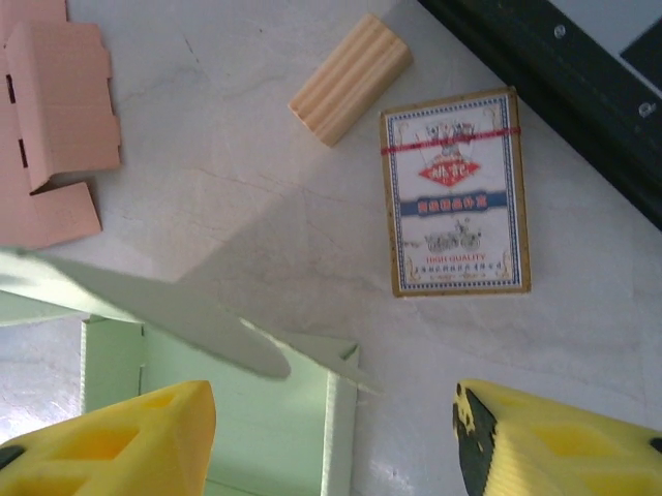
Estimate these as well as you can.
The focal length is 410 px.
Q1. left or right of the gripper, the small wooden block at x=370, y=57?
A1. right

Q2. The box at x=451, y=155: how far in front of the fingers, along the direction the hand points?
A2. 0.111m

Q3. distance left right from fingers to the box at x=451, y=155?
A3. right 0.053m

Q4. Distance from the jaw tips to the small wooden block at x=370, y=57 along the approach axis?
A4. 0.146m

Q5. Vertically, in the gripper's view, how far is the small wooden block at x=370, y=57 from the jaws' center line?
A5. up 0.070m

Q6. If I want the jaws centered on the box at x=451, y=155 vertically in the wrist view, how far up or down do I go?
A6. up 0.031m

